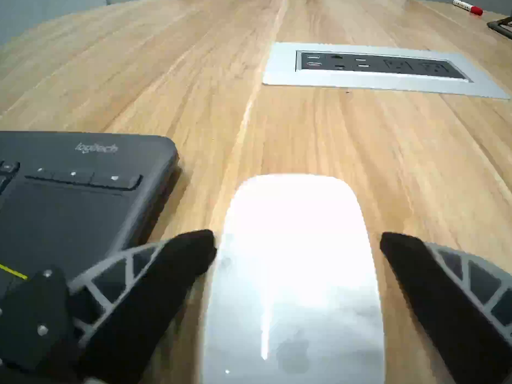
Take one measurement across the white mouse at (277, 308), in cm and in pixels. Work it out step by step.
True span ≈ 5.5 cm
Edges: (206, 308), (380, 308)
Span in pixels = 380 − 206 = 174 px
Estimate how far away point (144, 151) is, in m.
0.135
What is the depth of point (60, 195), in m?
0.112
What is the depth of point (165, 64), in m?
0.277
